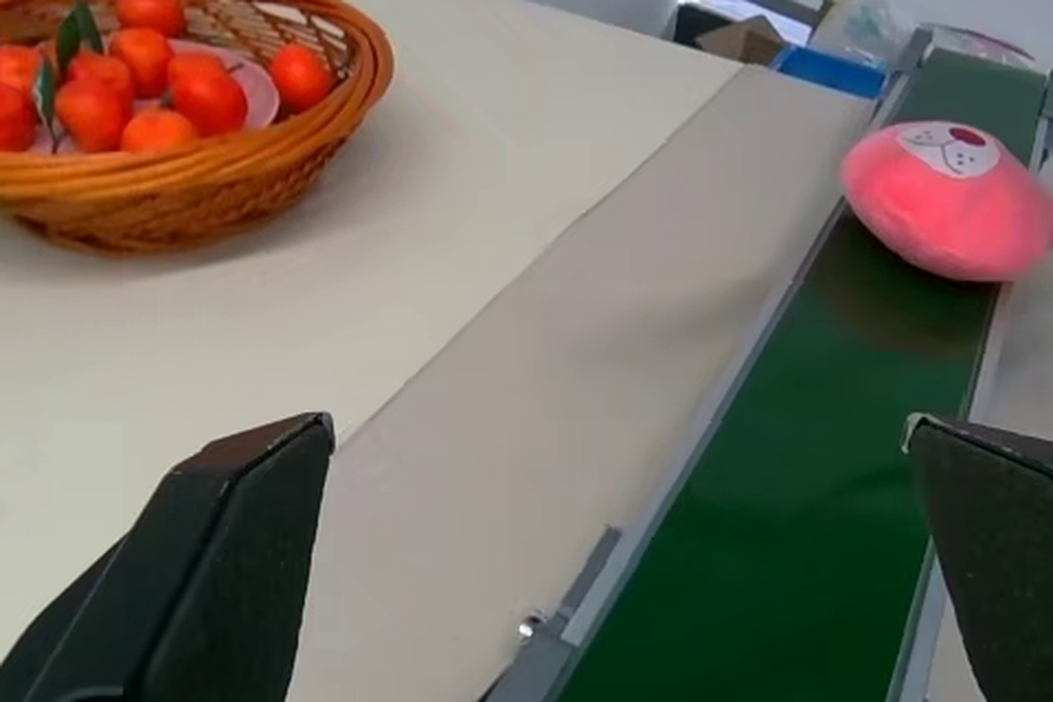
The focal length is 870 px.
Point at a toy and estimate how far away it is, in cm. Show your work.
Position in the image: (953, 200)
Opposite edges: (876, 131), (1025, 271)
Apparent size = sqrt((1025 - 876)^2 + (271 - 131)^2) = 204 px
True size: about 8.8 cm
Distance from the camera = focal length * true size / apparent size = 870 * 8.8 / 204 = 37.5 cm
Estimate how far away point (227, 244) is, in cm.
45.0
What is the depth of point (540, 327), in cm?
43.0
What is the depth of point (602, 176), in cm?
54.0
